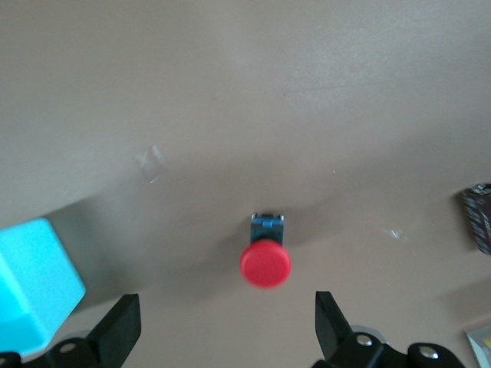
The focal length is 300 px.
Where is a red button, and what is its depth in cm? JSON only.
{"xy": [265, 261], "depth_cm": 22.2}
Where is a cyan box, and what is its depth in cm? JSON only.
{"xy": [41, 287], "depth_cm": 26.3}
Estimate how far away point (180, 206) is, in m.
0.292
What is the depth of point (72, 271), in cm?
30.7
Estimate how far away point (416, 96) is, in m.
0.262
